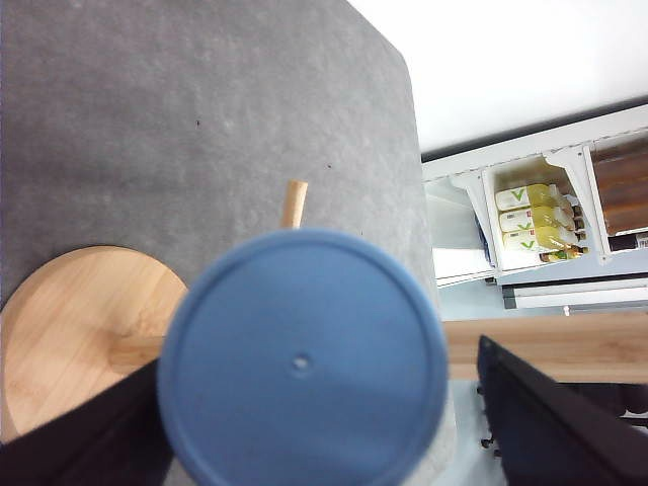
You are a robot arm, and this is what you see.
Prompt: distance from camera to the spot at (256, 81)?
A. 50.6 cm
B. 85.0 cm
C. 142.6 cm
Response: A

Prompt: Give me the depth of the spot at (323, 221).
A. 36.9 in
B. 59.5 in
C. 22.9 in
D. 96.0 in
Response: C

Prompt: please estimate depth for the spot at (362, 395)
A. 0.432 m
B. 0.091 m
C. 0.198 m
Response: B

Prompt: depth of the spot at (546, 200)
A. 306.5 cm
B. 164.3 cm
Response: B

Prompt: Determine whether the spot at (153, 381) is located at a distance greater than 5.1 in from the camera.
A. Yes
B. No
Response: B

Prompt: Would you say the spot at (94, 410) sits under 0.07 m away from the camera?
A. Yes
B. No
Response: B

